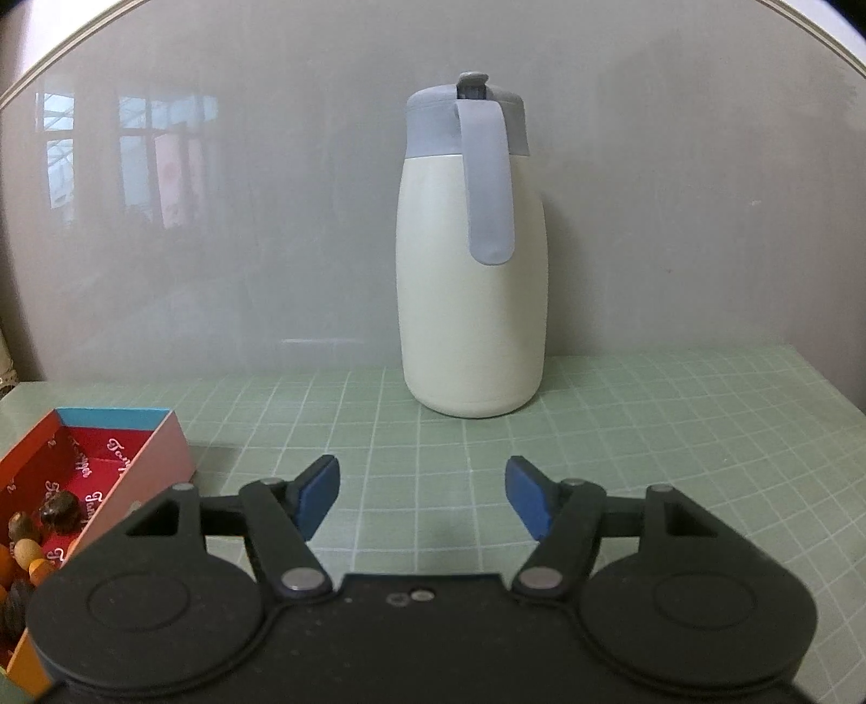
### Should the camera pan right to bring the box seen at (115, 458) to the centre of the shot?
no

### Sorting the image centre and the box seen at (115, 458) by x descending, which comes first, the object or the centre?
the centre

